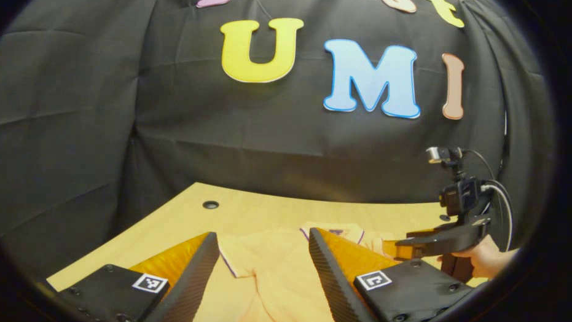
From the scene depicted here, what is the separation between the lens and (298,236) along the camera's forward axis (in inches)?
20.16

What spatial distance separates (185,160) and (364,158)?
75.5 centimetres

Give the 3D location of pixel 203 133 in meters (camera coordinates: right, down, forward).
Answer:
(-0.341, -0.129, 0.756)

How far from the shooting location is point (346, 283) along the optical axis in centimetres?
7.6

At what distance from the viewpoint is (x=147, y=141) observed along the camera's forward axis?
804 mm

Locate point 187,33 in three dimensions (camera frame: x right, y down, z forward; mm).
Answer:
(-460, -699, 671)

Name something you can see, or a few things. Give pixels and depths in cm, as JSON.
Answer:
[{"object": "shirt", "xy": [268, 281], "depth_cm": 34.8}]

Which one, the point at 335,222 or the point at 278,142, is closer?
the point at 335,222

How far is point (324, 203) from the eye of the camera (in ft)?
2.37

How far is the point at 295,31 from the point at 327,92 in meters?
0.32

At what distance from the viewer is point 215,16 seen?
2.115ft

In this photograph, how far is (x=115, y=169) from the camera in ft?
2.33

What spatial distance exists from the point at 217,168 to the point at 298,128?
15.17 inches

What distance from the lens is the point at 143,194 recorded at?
0.89m

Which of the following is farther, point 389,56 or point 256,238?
point 389,56

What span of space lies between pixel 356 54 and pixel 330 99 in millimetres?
237

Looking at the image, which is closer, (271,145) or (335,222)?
(335,222)

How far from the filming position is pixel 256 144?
73.6 centimetres
